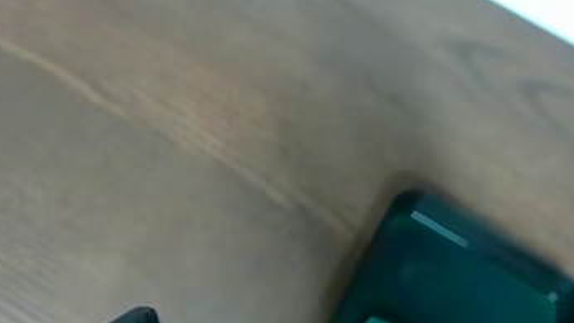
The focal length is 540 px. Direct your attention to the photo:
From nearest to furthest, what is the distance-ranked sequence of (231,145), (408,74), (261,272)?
(261,272)
(231,145)
(408,74)

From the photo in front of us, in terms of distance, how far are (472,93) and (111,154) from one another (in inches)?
13.72

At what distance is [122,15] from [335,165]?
0.813 ft

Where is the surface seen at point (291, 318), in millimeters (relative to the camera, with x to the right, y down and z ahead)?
(5, 123, 426)

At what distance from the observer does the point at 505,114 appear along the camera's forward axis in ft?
1.740

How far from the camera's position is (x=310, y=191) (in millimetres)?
473

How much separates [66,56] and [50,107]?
0.174 ft

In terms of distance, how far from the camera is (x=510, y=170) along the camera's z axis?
0.501 metres

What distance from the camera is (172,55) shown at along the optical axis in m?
0.520

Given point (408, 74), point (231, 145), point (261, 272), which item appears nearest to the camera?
point (261, 272)

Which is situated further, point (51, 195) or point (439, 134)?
point (439, 134)

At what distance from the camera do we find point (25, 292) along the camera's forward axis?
1.375 feet

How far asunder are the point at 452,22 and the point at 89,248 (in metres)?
0.423

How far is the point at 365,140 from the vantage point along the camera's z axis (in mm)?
501

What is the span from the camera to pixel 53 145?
469 mm

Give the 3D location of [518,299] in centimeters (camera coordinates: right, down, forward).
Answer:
(20.1, 12.0, 44.2)

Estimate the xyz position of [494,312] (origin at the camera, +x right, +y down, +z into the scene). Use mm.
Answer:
(176, 129, 436)

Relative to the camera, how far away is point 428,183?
48.7cm

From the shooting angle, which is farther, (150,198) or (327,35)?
(327,35)

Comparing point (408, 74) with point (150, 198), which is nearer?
point (150, 198)

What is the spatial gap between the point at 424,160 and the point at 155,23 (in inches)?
11.31

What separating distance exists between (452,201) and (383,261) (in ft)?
0.302

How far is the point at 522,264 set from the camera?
441 mm
